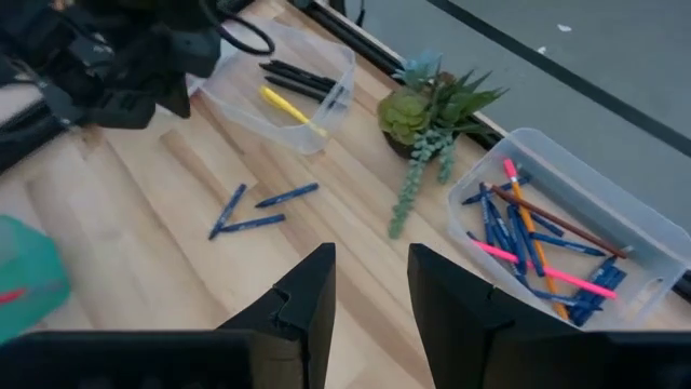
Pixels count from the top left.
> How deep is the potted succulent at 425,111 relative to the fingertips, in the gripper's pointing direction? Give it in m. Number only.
0.329
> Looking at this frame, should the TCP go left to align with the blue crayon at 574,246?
Nope
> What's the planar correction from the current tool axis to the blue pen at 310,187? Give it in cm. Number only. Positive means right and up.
(-5.4, -9.9)
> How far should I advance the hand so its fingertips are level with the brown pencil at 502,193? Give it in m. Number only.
0.295
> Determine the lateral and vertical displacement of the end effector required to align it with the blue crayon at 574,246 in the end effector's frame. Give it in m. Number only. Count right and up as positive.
(0.255, -0.138)
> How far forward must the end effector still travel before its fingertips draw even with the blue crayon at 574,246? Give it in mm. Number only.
256
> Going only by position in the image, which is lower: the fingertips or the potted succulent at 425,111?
The fingertips
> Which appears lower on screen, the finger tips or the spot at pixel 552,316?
The spot at pixel 552,316
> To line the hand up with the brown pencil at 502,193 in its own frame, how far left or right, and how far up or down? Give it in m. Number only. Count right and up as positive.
(0.180, -0.088)
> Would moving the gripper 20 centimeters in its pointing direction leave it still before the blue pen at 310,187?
Yep
